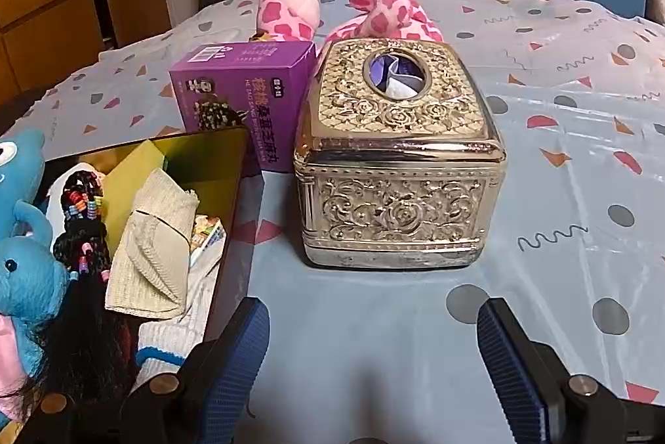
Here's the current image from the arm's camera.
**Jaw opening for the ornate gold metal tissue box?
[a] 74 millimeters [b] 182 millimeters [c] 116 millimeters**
c

